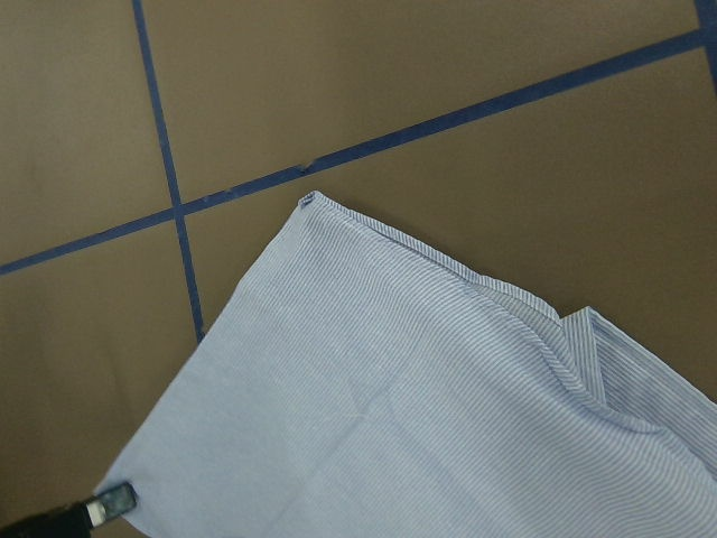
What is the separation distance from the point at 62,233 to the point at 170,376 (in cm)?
18.4

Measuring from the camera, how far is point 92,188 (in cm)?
47.9

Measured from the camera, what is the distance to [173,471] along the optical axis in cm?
43.5

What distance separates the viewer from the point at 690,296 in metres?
0.290

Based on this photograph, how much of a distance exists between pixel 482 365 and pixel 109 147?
377 millimetres

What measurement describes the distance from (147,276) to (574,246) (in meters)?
0.346

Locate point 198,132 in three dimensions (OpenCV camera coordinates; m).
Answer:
(-0.132, -0.110, 0.426)

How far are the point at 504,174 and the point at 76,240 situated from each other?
39.5 centimetres

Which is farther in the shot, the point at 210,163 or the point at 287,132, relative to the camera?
the point at 210,163

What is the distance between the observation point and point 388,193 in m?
0.360

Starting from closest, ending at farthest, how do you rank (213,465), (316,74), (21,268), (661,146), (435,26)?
(661,146) < (435,26) < (316,74) < (213,465) < (21,268)

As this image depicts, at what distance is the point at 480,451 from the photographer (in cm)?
32.7

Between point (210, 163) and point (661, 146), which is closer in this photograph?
point (661, 146)

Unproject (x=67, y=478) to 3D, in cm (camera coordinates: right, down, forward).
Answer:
(-28.6, 20.7, 50.6)

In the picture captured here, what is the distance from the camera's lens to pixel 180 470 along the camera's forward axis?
17.00 inches

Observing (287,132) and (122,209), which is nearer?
(287,132)

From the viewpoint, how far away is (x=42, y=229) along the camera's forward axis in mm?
510

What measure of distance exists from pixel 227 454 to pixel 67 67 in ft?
1.270

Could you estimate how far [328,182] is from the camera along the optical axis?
0.378m

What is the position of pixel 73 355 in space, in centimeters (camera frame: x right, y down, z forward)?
(-27.5, 8.5, 49.6)

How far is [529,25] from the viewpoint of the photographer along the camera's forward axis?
32.0cm

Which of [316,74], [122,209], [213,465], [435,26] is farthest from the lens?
[122,209]

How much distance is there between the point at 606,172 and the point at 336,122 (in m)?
0.182
